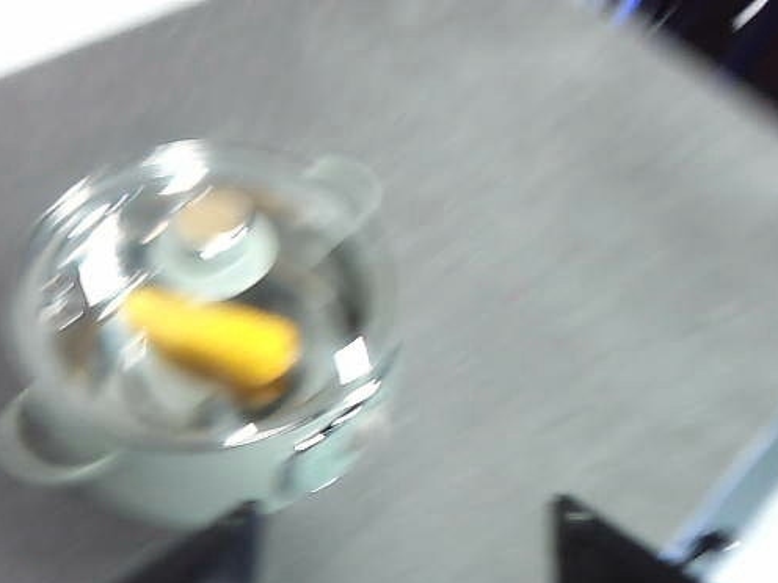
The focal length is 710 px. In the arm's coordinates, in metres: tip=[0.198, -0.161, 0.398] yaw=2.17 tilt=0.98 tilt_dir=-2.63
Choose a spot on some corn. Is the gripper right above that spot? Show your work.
Corn: pixel (214, 336)
Where the gripper would land: below the picture
Gap right in the picture ≈ -0.098 m
Gap up in the picture ≈ 0.254 m
Picture right, in the arm's axes = (cos(yaw), sin(yaw)) = (cos(2.17), sin(2.17)) = (-0.564, 0.826)
Picture up, in the arm's axes = (-sin(yaw), cos(yaw)) = (-0.826, -0.564)
Move = gap right * picture right + gap up * picture up = -0.098 * (-0.564, 0.826) + 0.254 * (-0.826, -0.564) = (-0.155, -0.224) m
Target = tip + move = (0.198, -0.161) + (-0.155, -0.224) = (0.043, -0.385) m
Length of the move = sqrt((-0.155)^2 + (-0.224)^2) = 0.272 m
Lined up (within 0.02 m)? 0.272 >= 0.02, so no
